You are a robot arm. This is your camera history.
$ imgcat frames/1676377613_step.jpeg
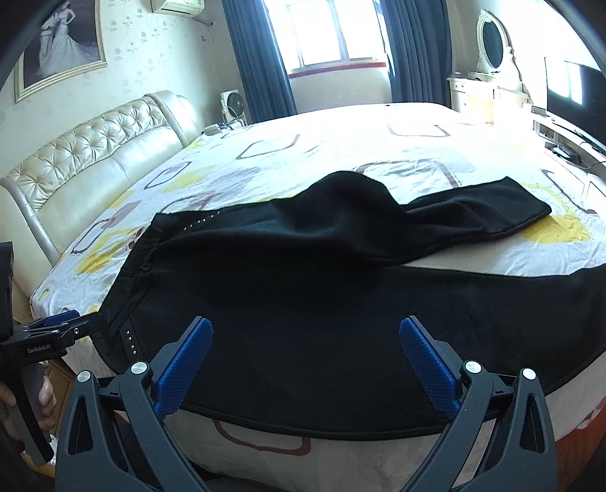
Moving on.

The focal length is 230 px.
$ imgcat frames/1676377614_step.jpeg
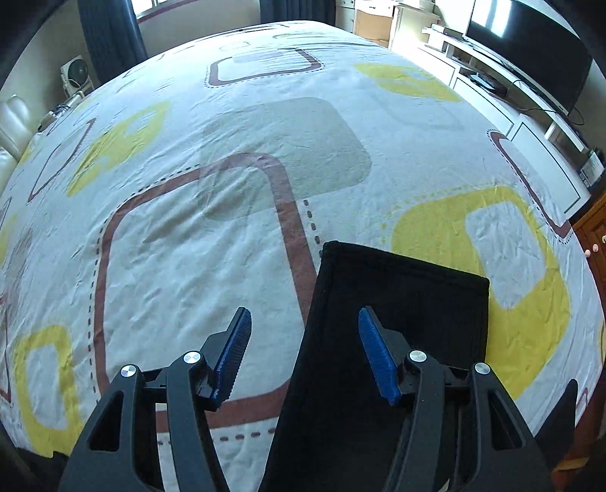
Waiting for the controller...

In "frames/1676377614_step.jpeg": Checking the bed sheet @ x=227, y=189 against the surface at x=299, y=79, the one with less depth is the bed sheet @ x=227, y=189.
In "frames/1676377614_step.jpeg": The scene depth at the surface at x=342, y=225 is 18.5 centimetres.
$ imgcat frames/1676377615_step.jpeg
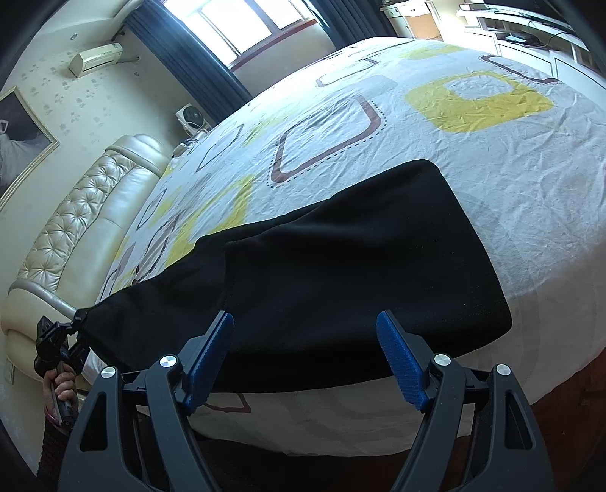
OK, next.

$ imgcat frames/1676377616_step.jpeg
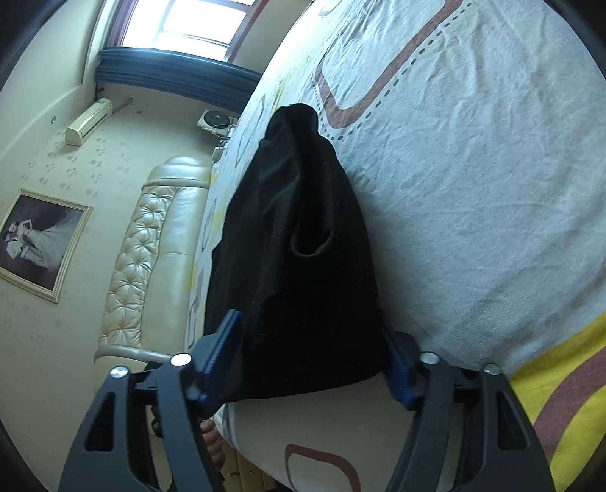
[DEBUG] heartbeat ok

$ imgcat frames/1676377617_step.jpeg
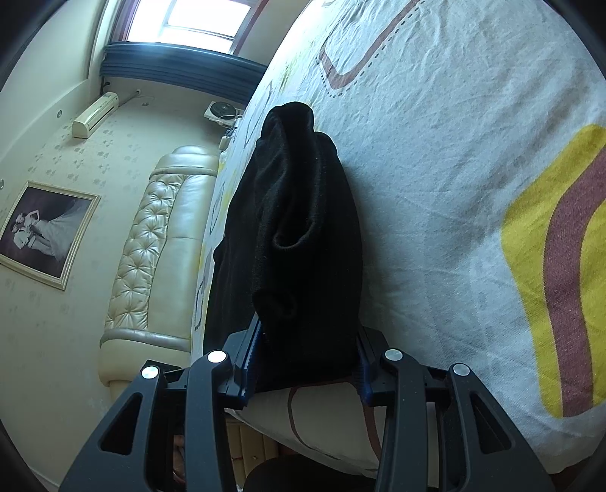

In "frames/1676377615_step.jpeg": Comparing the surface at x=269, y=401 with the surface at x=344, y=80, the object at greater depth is the surface at x=344, y=80.
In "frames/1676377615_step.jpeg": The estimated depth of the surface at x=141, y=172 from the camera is 128.0 centimetres.
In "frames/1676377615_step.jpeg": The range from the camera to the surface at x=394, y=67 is 41.8 centimetres.
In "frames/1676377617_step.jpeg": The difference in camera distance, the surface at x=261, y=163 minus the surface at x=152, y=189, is -120.9 centimetres.
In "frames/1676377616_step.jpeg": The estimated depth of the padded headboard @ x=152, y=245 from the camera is 116.5 centimetres.
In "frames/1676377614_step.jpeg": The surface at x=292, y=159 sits 21.9 centimetres from the camera.
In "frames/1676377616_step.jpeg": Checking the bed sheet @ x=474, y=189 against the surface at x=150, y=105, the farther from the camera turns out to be the surface at x=150, y=105.
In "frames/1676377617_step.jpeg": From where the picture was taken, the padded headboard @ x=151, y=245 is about 114.7 centimetres away.
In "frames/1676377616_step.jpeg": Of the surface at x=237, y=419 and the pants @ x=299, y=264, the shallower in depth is the pants @ x=299, y=264.
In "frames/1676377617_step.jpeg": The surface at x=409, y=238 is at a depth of 9.8 centimetres.
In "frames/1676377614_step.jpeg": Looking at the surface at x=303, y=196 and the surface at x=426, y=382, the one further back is the surface at x=303, y=196.
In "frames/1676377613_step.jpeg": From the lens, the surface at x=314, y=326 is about 21.7 centimetres away.
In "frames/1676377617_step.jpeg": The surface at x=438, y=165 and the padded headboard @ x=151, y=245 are 143.0 centimetres apart.
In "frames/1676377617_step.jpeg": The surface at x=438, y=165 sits 8.8 centimetres from the camera.
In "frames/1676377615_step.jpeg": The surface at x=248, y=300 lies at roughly 19.8 centimetres from the camera.
